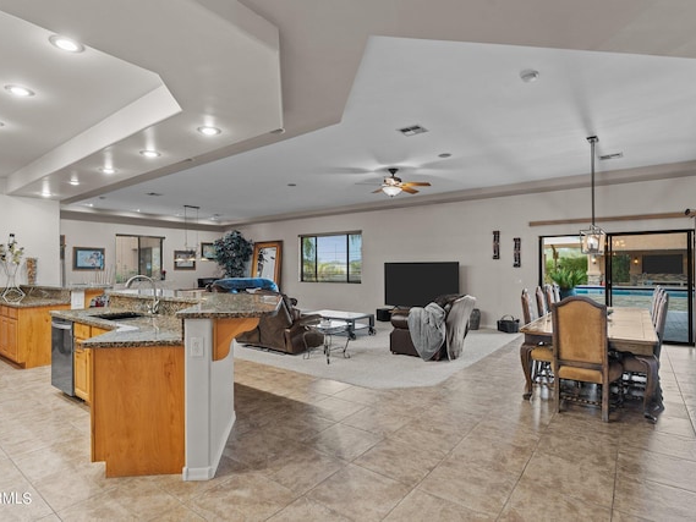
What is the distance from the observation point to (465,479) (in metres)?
2.50

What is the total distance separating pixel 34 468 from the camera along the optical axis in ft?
8.34

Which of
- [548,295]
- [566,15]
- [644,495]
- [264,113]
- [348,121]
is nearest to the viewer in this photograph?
[566,15]

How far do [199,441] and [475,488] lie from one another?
1721mm

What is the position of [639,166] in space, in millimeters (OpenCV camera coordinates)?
(4542, -1473, 6344)

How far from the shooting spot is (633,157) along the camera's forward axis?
19.0ft

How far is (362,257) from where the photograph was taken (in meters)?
10.2

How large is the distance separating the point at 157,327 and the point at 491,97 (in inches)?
141

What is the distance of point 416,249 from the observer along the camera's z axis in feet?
30.5

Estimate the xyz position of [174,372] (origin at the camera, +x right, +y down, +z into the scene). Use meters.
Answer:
(-1.14, 0.73, 2.56)

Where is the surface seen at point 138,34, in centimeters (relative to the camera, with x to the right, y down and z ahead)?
(-110, -119, 204)

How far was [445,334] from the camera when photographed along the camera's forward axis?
222 inches

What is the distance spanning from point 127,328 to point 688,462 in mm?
4099

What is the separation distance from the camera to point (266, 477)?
8.16 ft

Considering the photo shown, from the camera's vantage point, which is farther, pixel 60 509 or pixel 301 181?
pixel 301 181

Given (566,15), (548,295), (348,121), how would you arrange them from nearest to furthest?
(566,15) → (348,121) → (548,295)

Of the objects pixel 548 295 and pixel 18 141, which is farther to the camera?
pixel 548 295

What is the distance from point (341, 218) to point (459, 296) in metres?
5.24

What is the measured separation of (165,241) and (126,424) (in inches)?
411

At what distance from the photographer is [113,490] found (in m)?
2.31

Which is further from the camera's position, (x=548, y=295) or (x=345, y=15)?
(x=548, y=295)

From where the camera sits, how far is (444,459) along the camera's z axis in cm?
277

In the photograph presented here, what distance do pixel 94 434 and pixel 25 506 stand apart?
455 mm
